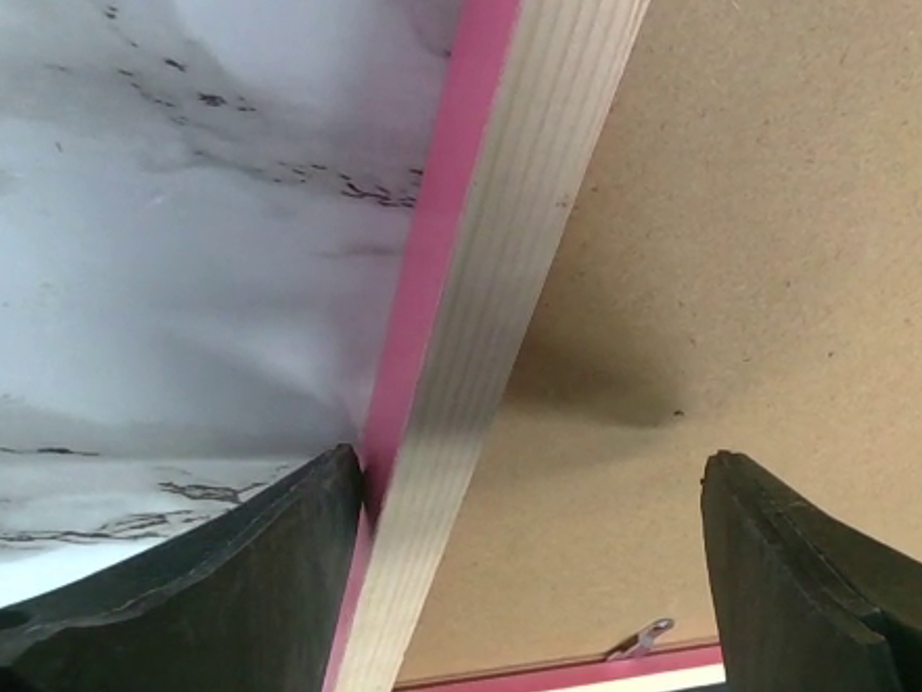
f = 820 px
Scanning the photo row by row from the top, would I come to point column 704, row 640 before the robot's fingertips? no
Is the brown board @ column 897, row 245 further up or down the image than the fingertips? up
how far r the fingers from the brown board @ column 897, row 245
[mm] 78 millimetres
